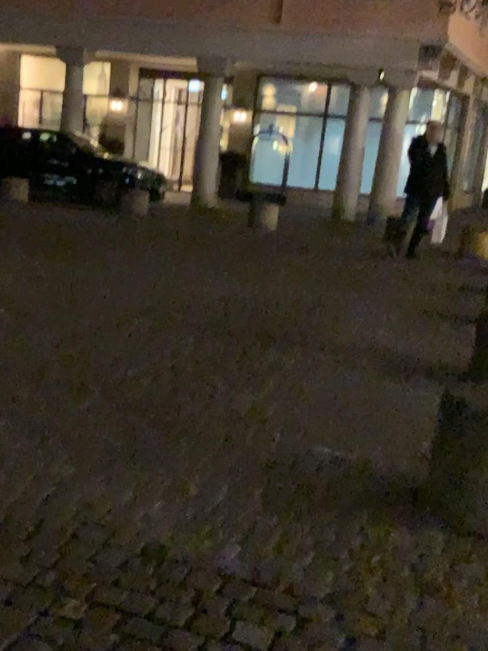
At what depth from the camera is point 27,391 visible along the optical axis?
3966 millimetres

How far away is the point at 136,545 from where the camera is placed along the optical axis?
2.66 meters

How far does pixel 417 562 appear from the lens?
2.81 m

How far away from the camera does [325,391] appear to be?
4.53 m

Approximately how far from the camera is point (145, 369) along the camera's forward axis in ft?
15.1

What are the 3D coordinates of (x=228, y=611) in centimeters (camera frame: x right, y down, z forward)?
(-4, 72, 235)

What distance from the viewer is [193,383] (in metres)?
4.45

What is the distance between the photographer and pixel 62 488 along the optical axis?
297 cm

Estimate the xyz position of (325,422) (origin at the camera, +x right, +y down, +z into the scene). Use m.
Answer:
(0.35, 0.42, 4.07)

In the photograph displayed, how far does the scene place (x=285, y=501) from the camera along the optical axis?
3120 millimetres

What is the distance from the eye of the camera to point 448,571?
2787mm
